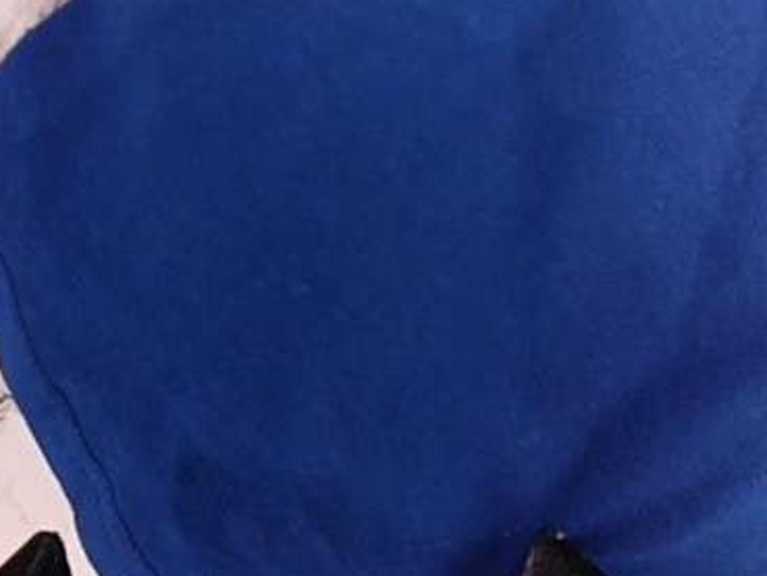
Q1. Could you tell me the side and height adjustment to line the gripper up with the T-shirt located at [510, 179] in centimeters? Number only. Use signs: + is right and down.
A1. +3, -5

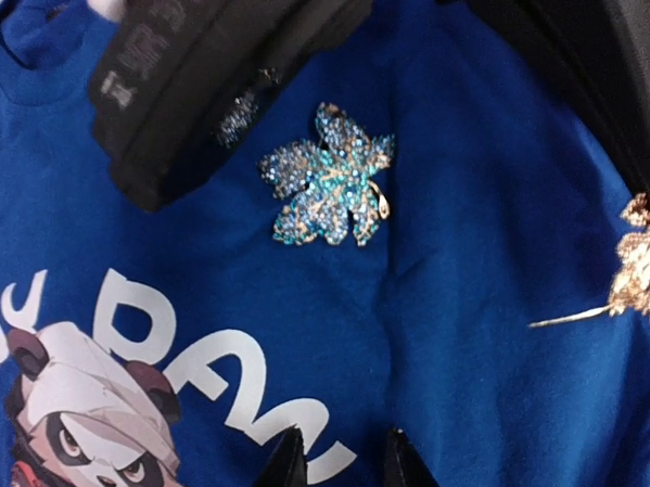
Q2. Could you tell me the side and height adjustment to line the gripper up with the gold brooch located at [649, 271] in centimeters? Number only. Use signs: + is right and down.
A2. +7, -6

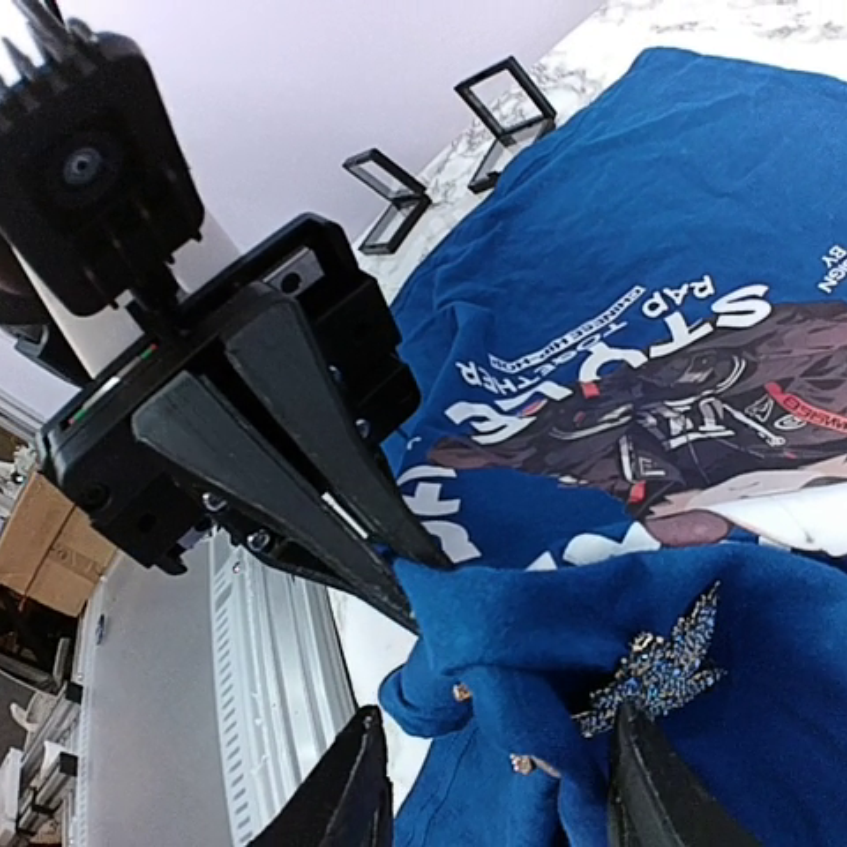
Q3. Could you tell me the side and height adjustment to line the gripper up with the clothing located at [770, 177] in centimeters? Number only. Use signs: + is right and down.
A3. +15, -9

